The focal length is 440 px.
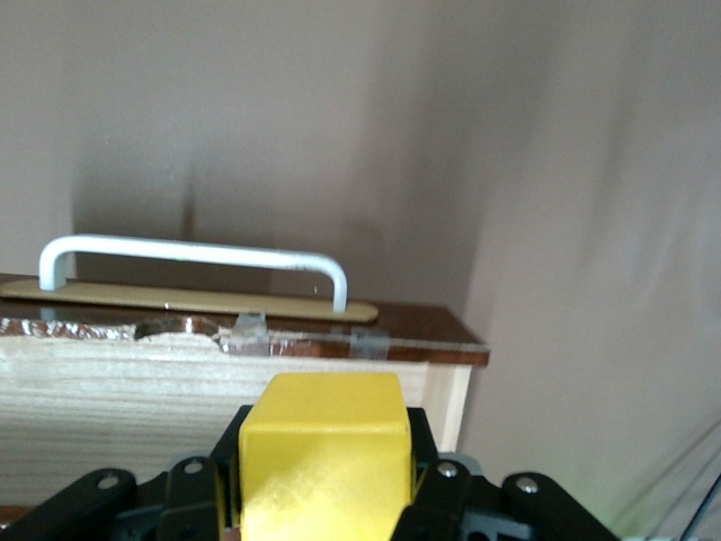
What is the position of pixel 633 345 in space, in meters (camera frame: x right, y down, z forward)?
(0.293, 0.079, 0.468)

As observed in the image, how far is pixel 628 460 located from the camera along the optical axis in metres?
0.511

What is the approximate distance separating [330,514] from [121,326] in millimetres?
144

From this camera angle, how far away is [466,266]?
1.379 feet

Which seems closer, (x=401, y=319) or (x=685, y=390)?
(x=401, y=319)

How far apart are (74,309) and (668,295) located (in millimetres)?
526

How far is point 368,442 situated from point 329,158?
0.296m

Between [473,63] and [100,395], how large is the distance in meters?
0.384

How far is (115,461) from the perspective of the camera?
307 millimetres

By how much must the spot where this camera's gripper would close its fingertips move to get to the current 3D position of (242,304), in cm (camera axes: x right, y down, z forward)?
(-5.7, -4.1, 8.2)

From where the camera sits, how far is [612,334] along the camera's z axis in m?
0.461

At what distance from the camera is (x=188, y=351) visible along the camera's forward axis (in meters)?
0.286

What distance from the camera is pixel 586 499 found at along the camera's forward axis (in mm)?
521

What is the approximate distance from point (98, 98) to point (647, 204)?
50.2 cm

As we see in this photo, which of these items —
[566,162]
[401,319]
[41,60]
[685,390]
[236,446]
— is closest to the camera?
[236,446]

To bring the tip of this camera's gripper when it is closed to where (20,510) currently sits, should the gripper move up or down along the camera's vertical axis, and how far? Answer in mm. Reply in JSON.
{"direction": "down", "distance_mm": 109}

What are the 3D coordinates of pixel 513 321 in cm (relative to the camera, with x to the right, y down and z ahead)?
(15.2, 5.0, 44.2)

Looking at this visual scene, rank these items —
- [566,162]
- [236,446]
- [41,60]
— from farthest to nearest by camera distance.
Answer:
[566,162] → [41,60] → [236,446]

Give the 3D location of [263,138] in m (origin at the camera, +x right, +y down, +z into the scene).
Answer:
(-0.085, -0.113, 0.368)

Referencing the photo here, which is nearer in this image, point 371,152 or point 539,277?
point 371,152

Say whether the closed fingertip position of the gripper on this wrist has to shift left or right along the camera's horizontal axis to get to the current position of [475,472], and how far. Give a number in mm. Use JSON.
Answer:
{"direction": "right", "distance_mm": 40}

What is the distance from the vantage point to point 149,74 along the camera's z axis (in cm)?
34.5

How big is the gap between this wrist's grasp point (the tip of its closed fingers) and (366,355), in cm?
6.6

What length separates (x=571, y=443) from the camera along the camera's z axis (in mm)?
493

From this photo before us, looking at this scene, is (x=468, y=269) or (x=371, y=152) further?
(x=468, y=269)

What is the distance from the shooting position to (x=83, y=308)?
223mm

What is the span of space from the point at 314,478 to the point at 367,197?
29.5 cm
